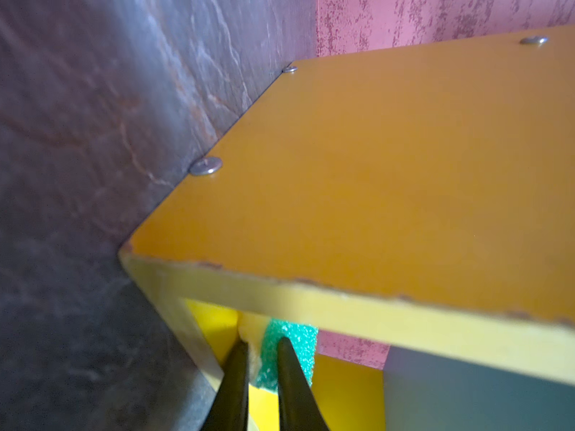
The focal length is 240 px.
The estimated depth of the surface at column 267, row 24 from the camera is 14 cm.
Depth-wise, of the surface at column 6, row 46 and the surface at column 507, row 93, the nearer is the surface at column 6, row 46.
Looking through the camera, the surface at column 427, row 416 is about 26 cm away.
